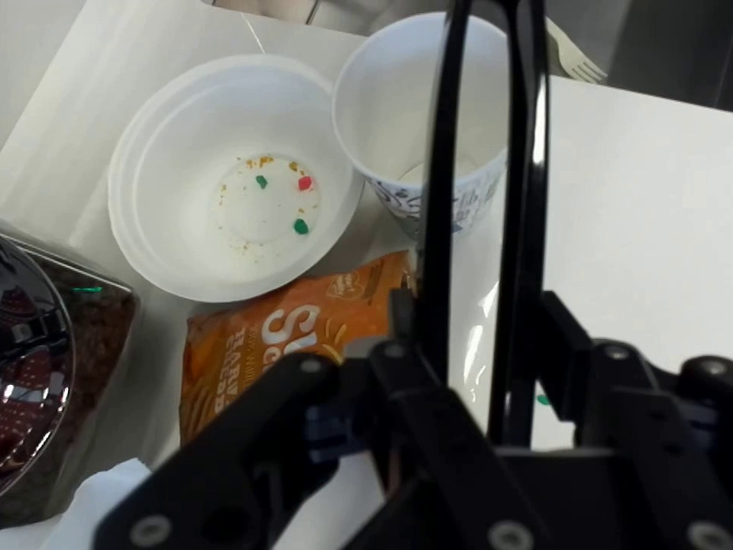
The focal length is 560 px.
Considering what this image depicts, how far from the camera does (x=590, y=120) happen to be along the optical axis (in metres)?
0.354

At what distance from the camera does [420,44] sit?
0.884ft

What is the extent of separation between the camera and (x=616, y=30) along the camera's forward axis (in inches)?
22.05

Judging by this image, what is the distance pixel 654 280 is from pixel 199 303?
27.8 cm

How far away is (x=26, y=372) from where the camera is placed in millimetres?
231

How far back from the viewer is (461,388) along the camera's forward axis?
321 millimetres

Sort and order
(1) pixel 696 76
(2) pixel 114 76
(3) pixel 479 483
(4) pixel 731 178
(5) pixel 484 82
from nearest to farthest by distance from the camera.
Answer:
(3) pixel 479 483 → (5) pixel 484 82 → (4) pixel 731 178 → (2) pixel 114 76 → (1) pixel 696 76

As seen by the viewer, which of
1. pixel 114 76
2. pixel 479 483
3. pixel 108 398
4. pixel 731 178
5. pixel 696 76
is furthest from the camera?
pixel 696 76

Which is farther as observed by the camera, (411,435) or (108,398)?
(108,398)

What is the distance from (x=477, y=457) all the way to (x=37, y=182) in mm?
429

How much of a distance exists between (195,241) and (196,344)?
7.8 centimetres

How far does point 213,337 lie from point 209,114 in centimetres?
14.7

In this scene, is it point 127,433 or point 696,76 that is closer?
point 127,433

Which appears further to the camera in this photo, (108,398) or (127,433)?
(127,433)

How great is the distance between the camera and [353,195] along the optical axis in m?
0.305

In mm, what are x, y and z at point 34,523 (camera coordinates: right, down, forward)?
(-153, 115, 259)

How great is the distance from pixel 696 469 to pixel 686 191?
0.964 ft

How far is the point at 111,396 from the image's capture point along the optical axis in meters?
0.305

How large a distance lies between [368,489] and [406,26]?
243 millimetres

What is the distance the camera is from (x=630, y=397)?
0.336 ft

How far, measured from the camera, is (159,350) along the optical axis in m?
0.362

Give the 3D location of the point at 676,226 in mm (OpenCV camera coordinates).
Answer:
(181, -28, 326)

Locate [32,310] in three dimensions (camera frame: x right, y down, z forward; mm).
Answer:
(-138, 15, 233)
